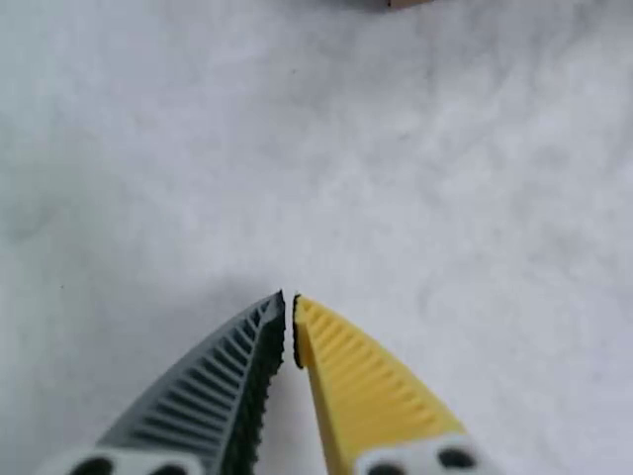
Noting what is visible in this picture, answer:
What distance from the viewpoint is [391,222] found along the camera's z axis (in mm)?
139

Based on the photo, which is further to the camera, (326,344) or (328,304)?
(328,304)

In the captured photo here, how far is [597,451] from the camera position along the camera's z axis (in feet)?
0.402

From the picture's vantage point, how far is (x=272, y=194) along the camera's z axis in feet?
0.478

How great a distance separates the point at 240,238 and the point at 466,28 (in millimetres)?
98

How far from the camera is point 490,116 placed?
137 mm

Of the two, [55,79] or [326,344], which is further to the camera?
[55,79]

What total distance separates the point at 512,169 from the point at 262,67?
0.286ft

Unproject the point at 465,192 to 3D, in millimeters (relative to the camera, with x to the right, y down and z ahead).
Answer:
(45, -14, 136)

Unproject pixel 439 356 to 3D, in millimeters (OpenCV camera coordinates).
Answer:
(36, 35, 132)

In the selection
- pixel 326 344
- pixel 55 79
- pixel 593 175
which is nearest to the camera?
pixel 326 344

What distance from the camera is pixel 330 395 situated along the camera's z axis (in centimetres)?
9.3

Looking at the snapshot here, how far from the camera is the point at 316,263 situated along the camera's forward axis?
0.141 metres

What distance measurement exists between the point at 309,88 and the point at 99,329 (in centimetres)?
10.6

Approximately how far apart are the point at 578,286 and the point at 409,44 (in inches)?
3.54

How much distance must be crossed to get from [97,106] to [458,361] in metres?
0.148

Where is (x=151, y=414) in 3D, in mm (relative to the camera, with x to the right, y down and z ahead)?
(-32, 33, 85)

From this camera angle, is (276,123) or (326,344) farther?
(276,123)

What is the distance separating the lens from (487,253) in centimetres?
13.3

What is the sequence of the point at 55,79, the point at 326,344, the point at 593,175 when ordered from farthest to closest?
the point at 55,79, the point at 593,175, the point at 326,344

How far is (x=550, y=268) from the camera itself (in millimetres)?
130

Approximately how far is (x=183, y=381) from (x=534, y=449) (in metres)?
0.099

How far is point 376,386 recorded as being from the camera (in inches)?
3.73
